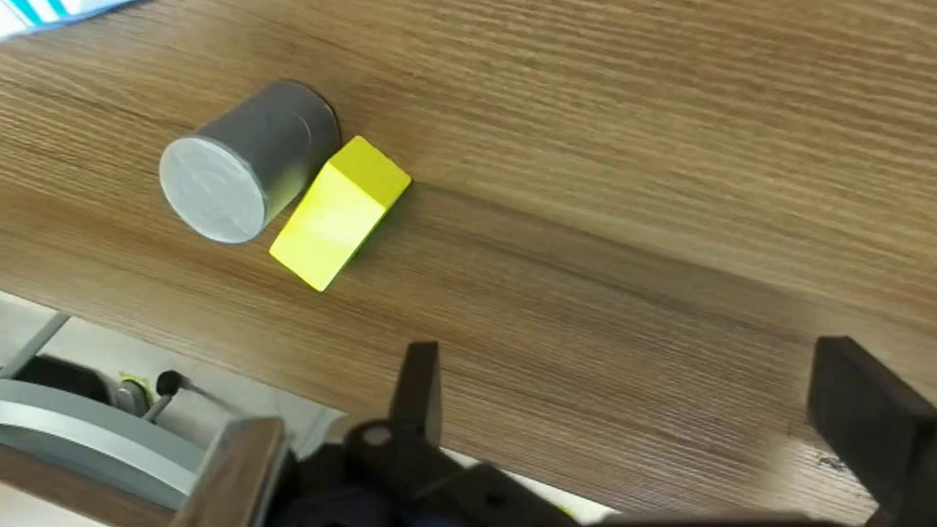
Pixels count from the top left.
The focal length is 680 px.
The yellow block at (x=338, y=221) measures 0.030 m across.
The segment joining the yellow block at (x=338, y=221) and the table at (x=748, y=143) has a length of 0.158 m.
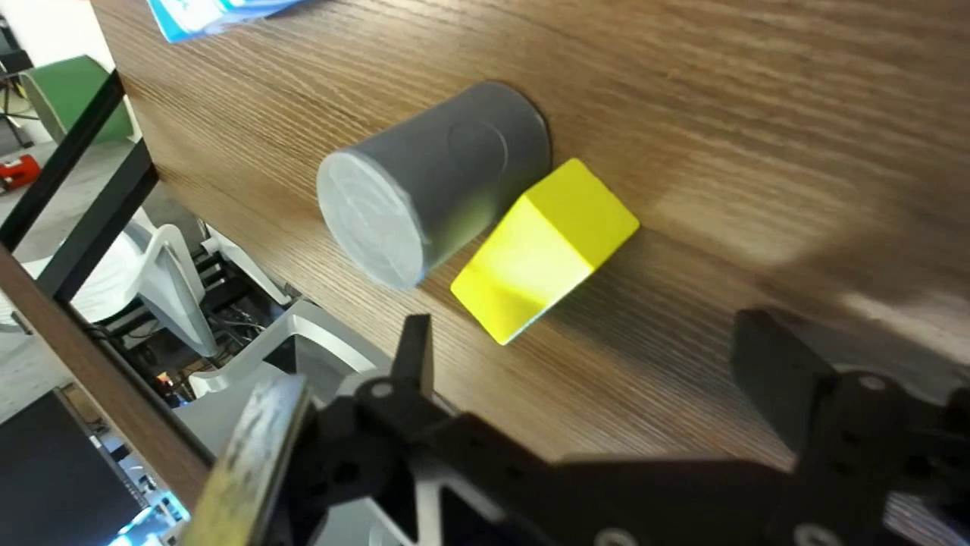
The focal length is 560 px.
The segment joining the yellow block at (x=542, y=250) and the grey cylinder at (x=462, y=167) has a length of 0.033 m.
